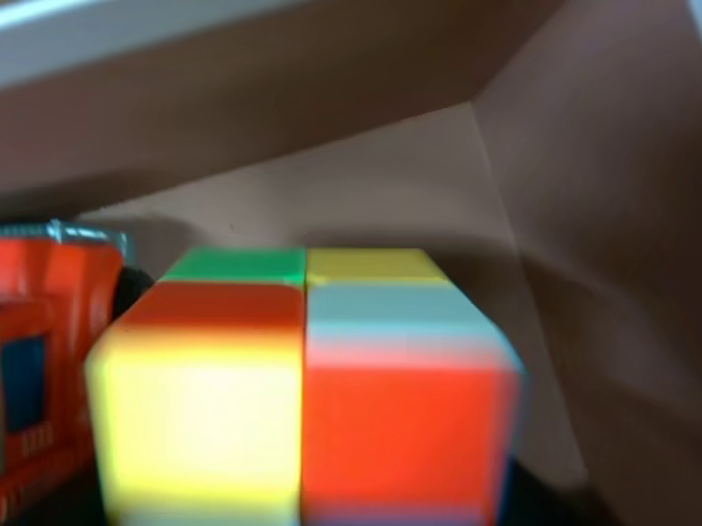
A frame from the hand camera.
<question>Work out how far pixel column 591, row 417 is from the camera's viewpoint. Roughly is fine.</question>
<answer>about 14 centimeters</answer>
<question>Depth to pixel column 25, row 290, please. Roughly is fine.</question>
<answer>about 10 centimeters</answer>
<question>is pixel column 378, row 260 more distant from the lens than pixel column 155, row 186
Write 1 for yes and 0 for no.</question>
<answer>0</answer>
